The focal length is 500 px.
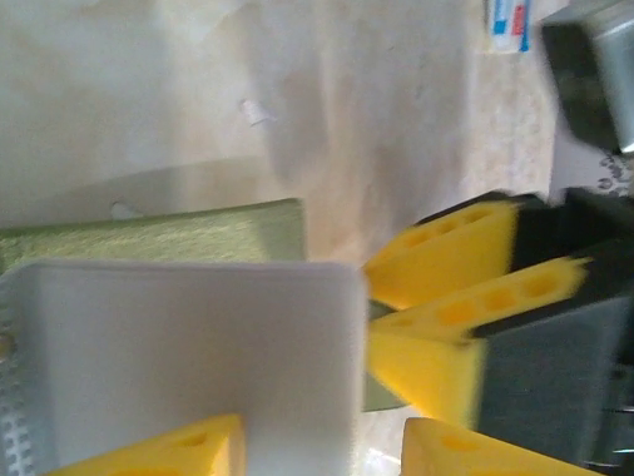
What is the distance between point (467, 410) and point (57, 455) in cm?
9.5

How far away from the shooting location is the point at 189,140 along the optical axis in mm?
132

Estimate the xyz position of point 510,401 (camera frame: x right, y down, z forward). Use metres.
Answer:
(0.049, 0.041, 0.122)

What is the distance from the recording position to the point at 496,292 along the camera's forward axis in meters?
0.132

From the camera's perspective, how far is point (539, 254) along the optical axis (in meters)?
0.177

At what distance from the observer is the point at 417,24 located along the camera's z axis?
22.7 centimetres

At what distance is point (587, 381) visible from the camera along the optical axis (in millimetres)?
121

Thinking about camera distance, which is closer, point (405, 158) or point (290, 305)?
point (290, 305)

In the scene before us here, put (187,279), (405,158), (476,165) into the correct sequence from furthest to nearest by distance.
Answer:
(476,165) → (405,158) → (187,279)

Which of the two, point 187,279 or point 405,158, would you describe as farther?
point 405,158

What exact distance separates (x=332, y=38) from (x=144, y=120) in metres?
0.085

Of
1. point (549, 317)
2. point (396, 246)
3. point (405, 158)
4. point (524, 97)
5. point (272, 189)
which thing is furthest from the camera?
point (524, 97)

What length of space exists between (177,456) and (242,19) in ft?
0.385

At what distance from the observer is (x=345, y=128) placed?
7.52 inches

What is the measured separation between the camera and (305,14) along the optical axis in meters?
0.163

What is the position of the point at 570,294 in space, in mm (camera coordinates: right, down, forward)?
(62, 14, 119)

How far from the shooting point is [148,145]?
0.122 m

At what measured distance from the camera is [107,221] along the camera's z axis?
114 mm

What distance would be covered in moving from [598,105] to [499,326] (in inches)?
2.69

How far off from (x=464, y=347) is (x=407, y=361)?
0.80 inches

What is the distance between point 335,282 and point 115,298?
0.134 ft

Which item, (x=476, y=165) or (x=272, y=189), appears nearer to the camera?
(x=272, y=189)

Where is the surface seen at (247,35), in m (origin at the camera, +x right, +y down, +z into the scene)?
(-0.020, -0.058, 0.144)
